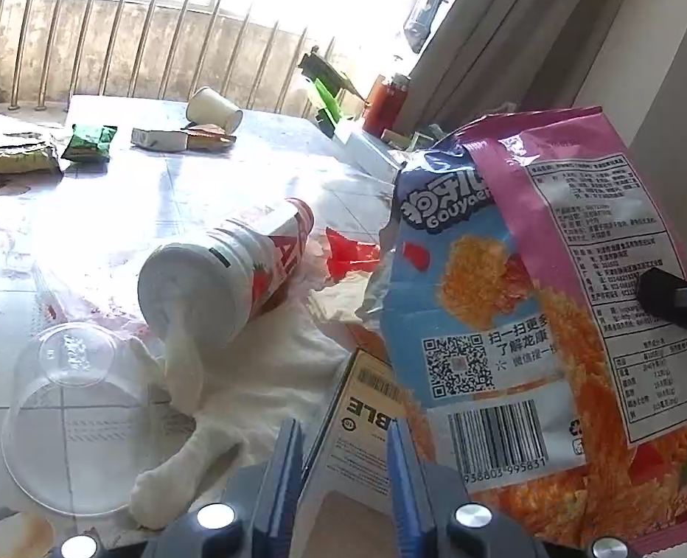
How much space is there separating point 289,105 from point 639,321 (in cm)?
231.9

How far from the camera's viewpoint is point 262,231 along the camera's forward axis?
27.9 cm

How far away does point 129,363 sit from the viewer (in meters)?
0.24

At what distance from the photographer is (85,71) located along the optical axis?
1707mm

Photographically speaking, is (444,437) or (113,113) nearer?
(444,437)

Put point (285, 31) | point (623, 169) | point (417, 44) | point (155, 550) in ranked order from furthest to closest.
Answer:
point (285, 31) > point (417, 44) > point (623, 169) > point (155, 550)

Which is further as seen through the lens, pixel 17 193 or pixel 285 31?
pixel 285 31

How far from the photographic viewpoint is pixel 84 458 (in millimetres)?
178

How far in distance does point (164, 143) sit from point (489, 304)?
1.616 ft

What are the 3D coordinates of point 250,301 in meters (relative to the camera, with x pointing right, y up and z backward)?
(-0.051, -0.012, -0.245)

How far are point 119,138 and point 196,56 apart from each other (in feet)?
5.58

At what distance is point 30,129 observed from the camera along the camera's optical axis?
1.347 feet

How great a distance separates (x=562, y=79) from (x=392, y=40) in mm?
717

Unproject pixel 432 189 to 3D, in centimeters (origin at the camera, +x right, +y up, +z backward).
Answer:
(3.2, 3.3, -16.1)

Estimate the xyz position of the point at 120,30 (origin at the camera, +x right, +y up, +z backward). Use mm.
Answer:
(-1002, 1155, -1658)

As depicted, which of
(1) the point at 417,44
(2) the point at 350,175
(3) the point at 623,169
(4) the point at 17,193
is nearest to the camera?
(3) the point at 623,169

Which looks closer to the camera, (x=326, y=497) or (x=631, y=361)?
(x=631, y=361)

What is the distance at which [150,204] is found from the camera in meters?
0.39

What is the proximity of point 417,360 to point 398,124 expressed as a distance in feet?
4.18

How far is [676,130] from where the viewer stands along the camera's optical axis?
1160 millimetres

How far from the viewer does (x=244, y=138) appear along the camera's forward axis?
0.77 m

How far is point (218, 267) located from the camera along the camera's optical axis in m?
0.22

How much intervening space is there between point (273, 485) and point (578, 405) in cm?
9.9
